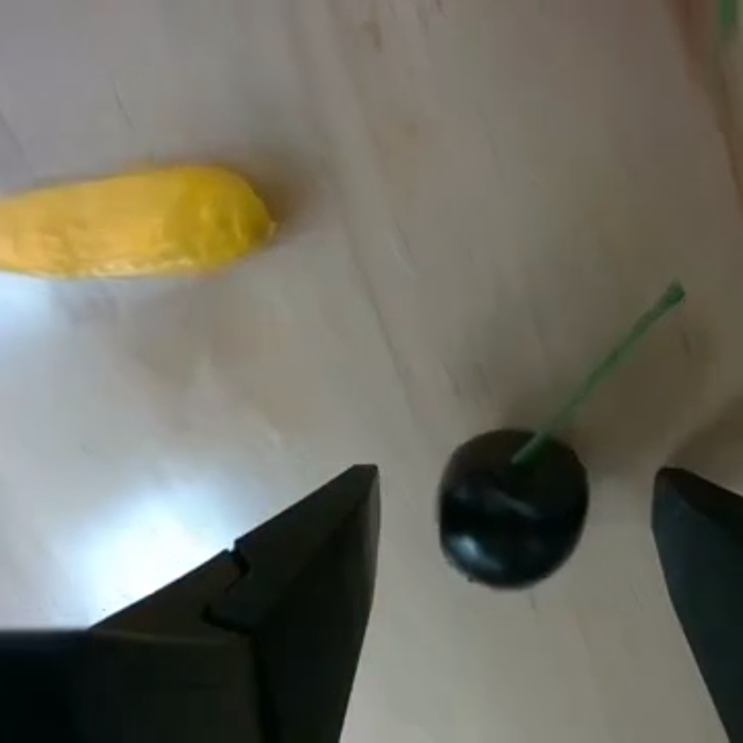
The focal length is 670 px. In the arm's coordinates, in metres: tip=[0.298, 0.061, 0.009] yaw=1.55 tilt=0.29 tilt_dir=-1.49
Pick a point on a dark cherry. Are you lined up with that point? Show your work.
Dark cherry: at (512, 506)
Where the gripper would land: (519, 495)
Offset right in the picture ≈ 0.000 m
Offset up in the picture ≈ 0.002 m
Picture right, in the arm's axes = (cos(yaw), sin(yaw)) = (cos(1.55), sin(1.55)) = (0.021, 1.000)
Picture up, in the arm's axes = (-sin(yaw), cos(yaw)) = (-1.000, 0.021)
Move = offset right × picture right + offset up × picture up = 0.000 × (0.021, 1.000) + 0.002 × (-1.000, 0.021) = (-0.002, 0.000) m
Goal = tip + move = (0.298, 0.061) + (-0.002, 0.000) = (0.296, 0.061) m
Distance to move = √((-0.002)² + 0.000²) = 0.002 m
Lined up (within 0.02 m)? 0.002 < 0.02, so yes
